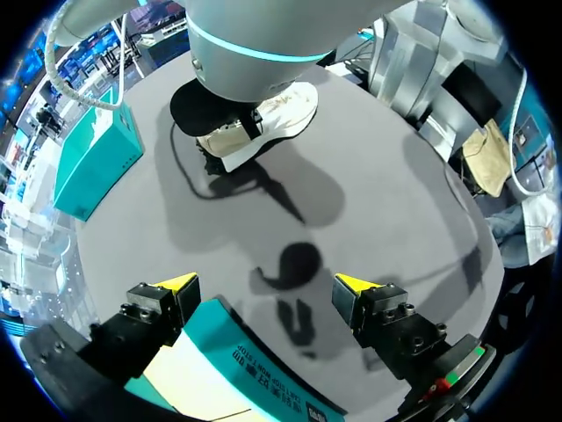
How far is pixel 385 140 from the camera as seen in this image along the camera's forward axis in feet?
1.171

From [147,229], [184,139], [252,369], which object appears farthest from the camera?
[184,139]

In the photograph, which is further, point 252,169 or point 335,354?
point 252,169

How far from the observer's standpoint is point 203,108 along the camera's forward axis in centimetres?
17.2

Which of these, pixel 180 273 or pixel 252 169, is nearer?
pixel 180 273

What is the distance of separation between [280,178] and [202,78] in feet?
0.805

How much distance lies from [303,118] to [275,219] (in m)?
0.215

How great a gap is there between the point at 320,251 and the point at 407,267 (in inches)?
6.94

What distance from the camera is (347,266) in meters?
0.280

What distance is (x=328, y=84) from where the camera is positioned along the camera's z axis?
1.408ft

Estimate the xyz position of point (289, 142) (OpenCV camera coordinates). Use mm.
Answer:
(29, -139, 364)

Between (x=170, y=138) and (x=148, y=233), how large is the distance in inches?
9.64

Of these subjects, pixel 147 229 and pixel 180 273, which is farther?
pixel 147 229

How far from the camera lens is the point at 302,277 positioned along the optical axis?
0.921 ft

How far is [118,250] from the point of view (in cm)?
30.9

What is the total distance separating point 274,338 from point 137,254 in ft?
1.033

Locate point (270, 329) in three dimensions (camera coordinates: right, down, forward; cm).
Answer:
(-0.7, 19.0, 25.5)

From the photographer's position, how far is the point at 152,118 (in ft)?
1.442

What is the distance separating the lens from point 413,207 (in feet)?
0.996

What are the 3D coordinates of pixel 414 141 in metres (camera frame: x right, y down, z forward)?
(0.357, -0.178, 0.355)

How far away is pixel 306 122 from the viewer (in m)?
0.362

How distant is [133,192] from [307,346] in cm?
48.8

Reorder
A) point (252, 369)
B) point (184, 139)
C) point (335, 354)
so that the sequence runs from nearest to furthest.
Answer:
point (252, 369) → point (335, 354) → point (184, 139)
